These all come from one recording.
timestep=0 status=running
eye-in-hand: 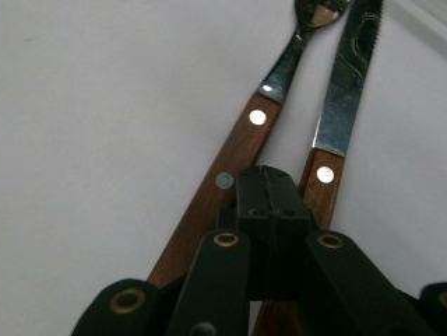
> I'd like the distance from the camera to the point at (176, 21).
approx. 5.2 inches
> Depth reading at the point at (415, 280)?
approx. 4.1 inches
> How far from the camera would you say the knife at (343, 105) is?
approx. 4.7 inches
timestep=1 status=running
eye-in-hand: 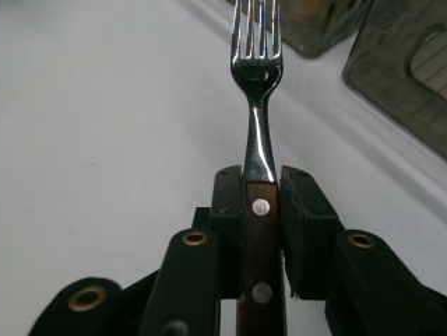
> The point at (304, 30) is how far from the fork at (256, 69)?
approx. 4.0 inches
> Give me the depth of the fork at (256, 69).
approx. 4.4 inches
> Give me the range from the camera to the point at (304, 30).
approx. 7.5 inches
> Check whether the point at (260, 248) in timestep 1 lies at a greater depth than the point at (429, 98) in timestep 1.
no
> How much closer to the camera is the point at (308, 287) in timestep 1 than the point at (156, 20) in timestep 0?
2.4 inches
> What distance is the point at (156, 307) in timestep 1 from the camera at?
approx. 1.9 inches
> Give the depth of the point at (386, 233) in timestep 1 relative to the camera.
approx. 5.9 inches
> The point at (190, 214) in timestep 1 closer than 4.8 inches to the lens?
no
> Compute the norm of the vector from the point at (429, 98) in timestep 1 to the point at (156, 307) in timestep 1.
approx. 6.4 inches
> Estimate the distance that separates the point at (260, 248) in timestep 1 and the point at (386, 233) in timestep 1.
approx. 3.8 inches
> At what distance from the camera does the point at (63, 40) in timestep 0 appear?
approx. 5.1 inches
